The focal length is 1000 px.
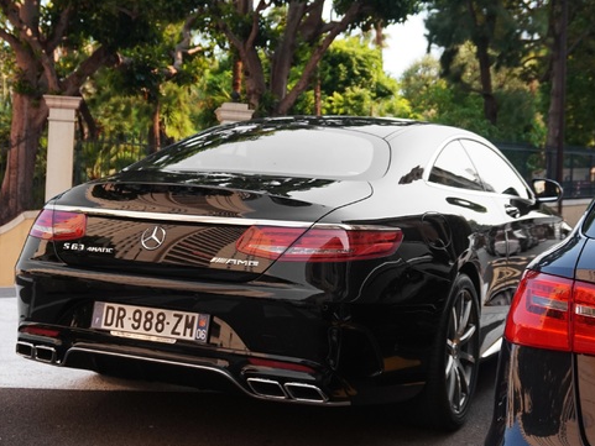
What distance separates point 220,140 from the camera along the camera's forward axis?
16.8 feet

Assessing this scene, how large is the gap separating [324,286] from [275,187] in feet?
1.84

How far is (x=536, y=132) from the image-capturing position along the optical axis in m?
47.9

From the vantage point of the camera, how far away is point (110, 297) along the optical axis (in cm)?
400

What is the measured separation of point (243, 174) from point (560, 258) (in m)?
2.14

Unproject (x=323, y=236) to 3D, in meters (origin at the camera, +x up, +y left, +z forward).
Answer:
(-0.05, -0.10, 3.83)

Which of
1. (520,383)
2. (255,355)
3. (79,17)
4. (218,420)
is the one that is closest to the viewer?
(520,383)

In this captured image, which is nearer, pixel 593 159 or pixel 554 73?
pixel 593 159

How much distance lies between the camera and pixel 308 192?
4.07 meters

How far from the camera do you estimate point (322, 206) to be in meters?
3.93

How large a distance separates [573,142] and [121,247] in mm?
47162

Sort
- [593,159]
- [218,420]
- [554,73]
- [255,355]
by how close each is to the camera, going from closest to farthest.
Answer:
[255,355] < [218,420] < [593,159] < [554,73]

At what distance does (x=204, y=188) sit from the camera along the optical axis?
13.3ft

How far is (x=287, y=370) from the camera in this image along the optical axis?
3.78 m

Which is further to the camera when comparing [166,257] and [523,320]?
[166,257]

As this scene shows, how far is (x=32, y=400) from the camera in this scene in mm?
4902

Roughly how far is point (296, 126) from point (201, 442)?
171cm

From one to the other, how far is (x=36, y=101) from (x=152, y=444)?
16.0 m

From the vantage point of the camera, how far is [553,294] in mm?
2408

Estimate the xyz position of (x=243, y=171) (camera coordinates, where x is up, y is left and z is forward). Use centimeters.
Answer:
(24, 25, 452)

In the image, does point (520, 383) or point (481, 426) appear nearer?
point (520, 383)

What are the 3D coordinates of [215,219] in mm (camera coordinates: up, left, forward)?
(15, 319, 3904)

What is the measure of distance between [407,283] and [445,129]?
5.20 ft
